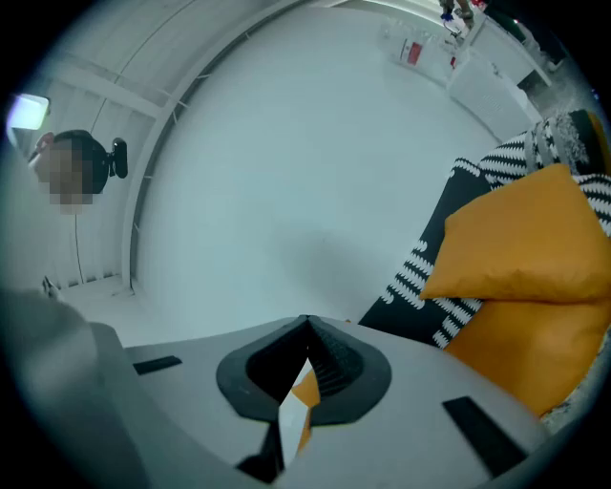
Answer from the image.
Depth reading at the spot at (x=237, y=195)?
30.2 inches
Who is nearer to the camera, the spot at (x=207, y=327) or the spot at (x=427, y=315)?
the spot at (x=427, y=315)
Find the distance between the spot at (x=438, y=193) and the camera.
20.6 inches
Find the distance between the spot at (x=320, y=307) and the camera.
27.8 inches
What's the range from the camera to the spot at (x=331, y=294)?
27.1 inches
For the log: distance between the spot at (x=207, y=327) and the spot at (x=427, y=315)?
56.7 inches
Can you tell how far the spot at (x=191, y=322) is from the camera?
39.1 inches
